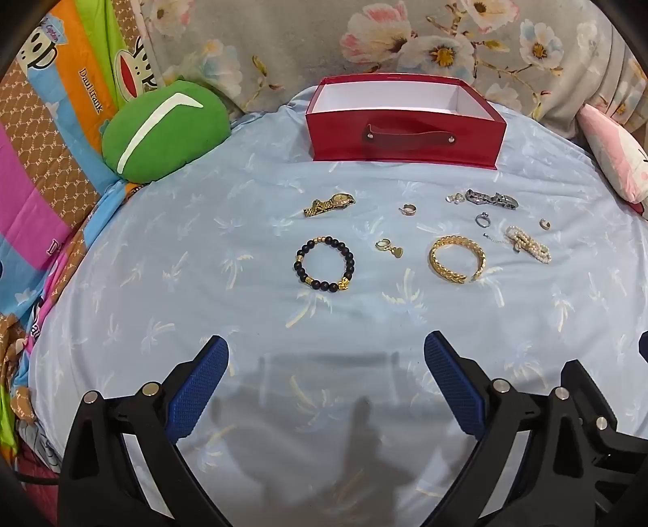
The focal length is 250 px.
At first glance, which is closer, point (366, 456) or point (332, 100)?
point (366, 456)

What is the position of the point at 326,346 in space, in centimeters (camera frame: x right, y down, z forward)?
(0.2, 6.6, 19.1)

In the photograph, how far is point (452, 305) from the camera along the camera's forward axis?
19.7 centimetres

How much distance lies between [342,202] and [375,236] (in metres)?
0.07

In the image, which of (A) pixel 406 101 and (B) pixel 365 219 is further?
(A) pixel 406 101

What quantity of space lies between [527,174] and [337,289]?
1.390 feet

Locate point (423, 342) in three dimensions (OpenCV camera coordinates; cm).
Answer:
(7.9, 6.3, 18.1)

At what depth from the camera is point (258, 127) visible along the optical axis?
0.53 metres

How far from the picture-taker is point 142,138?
0.42m

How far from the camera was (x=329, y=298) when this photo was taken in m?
0.22

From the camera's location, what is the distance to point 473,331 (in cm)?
17.7

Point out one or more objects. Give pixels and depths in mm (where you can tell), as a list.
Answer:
- floral blanket (365, 41)
- silver link bracelet (492, 200)
- pale blue bedsheet (162, 284): 260 mm
- pearl bracelet (529, 245)
- gold watch (330, 204): 304 mm
- gold cuff bangle (458, 258)

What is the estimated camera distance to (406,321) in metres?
0.20

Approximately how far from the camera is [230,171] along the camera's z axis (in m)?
0.42

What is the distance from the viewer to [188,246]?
0.982 feet

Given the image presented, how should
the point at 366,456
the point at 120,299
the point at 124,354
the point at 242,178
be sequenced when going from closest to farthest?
the point at 366,456 < the point at 124,354 < the point at 120,299 < the point at 242,178

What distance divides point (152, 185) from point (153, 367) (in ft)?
1.53

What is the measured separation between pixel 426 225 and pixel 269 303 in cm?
19.0
